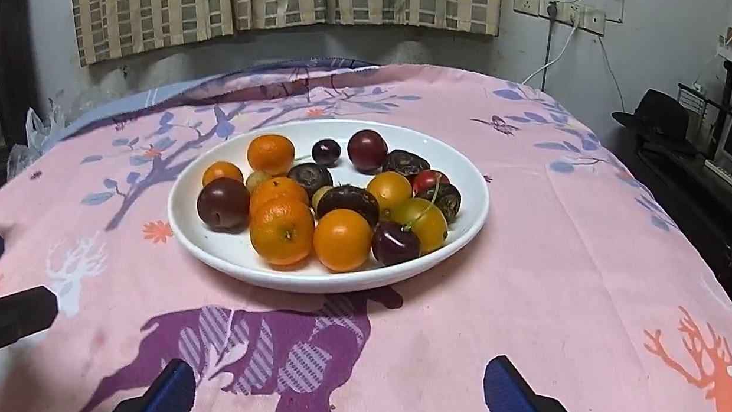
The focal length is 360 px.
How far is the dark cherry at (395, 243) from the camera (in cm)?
21.4
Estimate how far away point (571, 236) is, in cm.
25.9
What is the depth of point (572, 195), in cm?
30.4
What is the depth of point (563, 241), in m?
0.255
